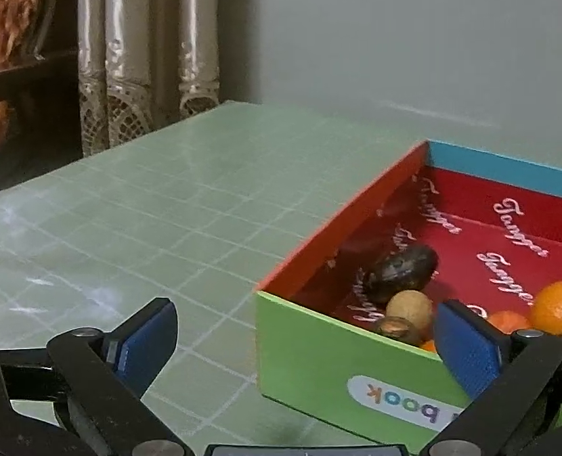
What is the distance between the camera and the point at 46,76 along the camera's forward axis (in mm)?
695

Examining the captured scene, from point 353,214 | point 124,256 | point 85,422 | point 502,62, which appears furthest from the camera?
point 502,62

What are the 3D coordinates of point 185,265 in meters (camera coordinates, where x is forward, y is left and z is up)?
(0.317, 0.061, -0.024)

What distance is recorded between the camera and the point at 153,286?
0.30m

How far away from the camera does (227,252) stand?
0.33m

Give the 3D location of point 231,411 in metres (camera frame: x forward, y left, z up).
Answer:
(0.211, 0.022, -0.080)

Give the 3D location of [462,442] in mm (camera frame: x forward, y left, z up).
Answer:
(64, -25, -31)

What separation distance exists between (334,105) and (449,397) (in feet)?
1.89

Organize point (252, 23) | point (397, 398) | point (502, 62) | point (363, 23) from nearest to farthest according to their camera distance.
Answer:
point (397, 398), point (502, 62), point (363, 23), point (252, 23)

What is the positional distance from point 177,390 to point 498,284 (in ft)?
0.67

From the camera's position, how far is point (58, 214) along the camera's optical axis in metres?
0.37

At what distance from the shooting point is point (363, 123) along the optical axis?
67.5 centimetres

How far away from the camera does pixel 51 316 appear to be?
0.26 m

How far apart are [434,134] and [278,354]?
0.50 m

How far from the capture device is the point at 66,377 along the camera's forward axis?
81 millimetres

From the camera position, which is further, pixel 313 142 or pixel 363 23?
pixel 363 23

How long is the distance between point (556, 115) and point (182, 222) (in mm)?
452

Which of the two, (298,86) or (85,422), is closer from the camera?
(85,422)

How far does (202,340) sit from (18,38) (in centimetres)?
72.5

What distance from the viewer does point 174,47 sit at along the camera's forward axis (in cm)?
70.7

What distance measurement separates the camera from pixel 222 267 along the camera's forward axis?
1.043ft

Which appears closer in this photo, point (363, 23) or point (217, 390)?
point (217, 390)

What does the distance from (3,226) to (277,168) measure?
25.2 cm
